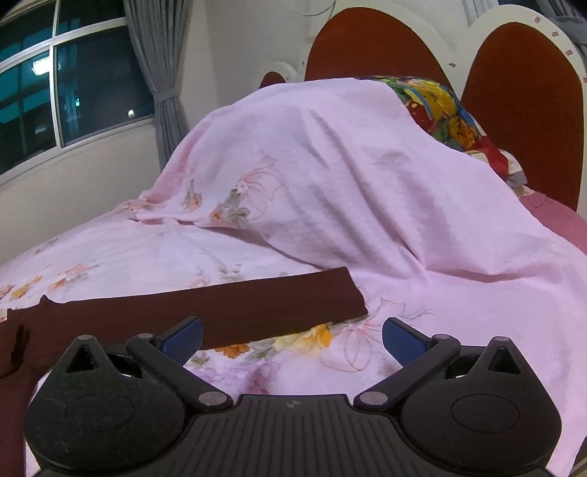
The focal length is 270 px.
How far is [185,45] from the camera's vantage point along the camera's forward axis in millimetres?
1474

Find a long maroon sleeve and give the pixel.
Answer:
[228, 308]

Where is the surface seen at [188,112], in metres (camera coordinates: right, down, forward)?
(-0.737, -1.000, 1.671)

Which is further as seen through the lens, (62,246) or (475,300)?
(62,246)

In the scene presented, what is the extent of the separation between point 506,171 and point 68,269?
0.884 m

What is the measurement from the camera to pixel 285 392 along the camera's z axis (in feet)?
0.645

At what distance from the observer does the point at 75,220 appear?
1413mm

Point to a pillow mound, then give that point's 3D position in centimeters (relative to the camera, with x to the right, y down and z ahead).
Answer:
[330, 176], at (4.6, -9.0, 31.5)

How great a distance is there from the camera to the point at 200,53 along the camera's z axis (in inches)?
61.51

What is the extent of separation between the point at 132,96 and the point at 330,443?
212.9 cm

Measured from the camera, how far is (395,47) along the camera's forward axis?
0.565m

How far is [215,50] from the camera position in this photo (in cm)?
153.5

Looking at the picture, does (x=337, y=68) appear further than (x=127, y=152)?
No

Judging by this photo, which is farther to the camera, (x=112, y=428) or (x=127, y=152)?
(x=127, y=152)

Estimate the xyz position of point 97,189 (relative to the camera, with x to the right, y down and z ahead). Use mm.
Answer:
(-1306, -425, 1469)

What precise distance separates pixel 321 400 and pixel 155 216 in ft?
2.285

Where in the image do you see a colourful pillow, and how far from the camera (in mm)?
(440, 106), 414 mm

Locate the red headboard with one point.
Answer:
(520, 109)

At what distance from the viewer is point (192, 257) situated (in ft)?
1.395

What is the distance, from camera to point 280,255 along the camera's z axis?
0.413 meters

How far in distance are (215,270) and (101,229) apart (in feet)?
1.896
